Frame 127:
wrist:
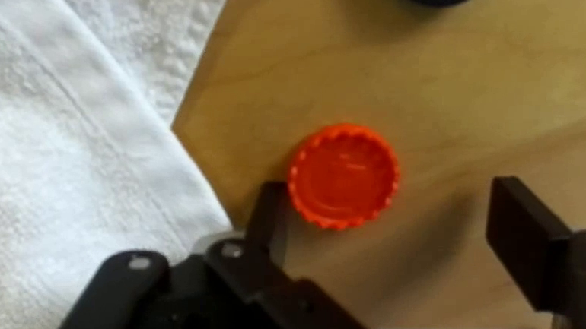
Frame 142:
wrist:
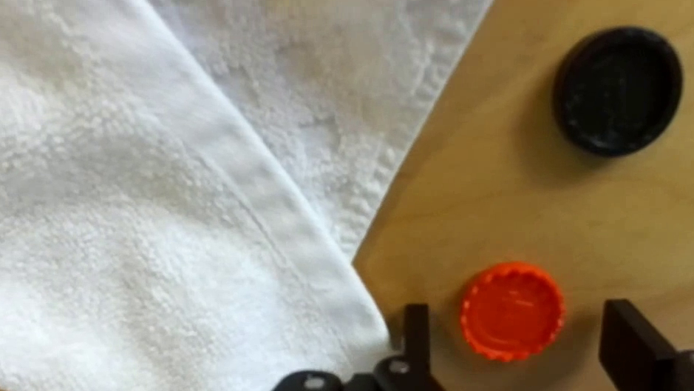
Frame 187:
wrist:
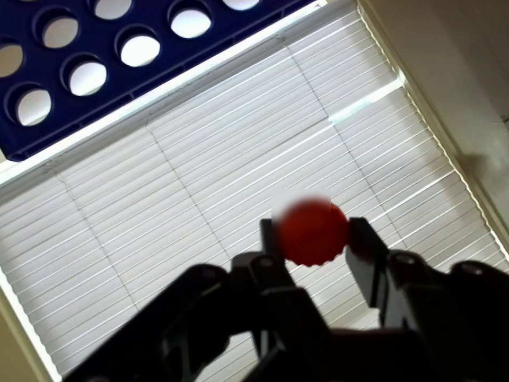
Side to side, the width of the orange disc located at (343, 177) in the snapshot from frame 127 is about 3.1 cm.
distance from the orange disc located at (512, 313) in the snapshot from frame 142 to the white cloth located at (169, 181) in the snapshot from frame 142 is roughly 9.9 cm
